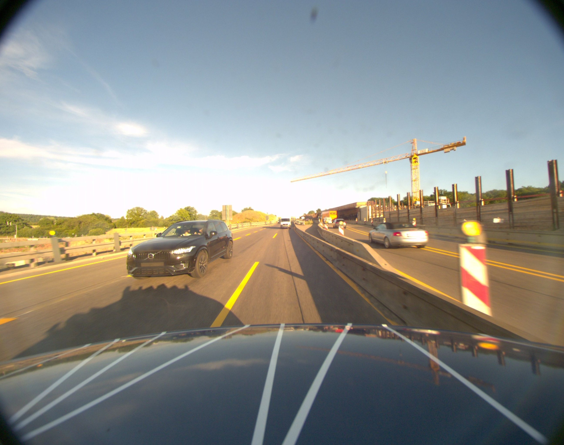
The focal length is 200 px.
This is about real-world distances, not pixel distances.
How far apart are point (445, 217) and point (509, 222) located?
7728 millimetres

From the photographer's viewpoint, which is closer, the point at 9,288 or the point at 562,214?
the point at 9,288

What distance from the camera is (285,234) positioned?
78.2 ft

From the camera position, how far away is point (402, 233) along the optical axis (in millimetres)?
8878

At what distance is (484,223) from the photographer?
22.0 meters

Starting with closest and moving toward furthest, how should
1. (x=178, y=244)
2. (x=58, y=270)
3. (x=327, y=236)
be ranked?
(x=178, y=244)
(x=58, y=270)
(x=327, y=236)

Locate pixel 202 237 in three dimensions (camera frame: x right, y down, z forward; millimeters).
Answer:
(-3035, 472, 7450)

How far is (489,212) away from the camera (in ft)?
70.6

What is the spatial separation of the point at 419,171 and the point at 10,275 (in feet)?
306

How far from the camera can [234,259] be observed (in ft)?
30.9

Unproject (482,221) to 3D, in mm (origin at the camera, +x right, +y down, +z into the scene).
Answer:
(22330, -304, 22170)

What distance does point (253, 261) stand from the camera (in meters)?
8.55

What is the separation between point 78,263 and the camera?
30.1ft

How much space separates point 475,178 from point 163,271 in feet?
104

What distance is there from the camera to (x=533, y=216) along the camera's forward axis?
1781cm

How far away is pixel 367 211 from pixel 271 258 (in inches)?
2012

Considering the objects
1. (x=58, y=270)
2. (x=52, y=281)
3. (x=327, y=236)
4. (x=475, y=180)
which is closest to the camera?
(x=52, y=281)

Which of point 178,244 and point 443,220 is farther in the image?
point 443,220

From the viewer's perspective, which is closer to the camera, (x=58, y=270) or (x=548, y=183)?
(x=58, y=270)

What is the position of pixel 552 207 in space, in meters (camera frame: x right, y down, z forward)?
(22.53, -1.42, 16.57)

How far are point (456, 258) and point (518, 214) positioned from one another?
1907 cm

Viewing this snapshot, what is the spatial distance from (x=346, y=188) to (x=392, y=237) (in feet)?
11.9

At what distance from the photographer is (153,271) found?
5.11 meters
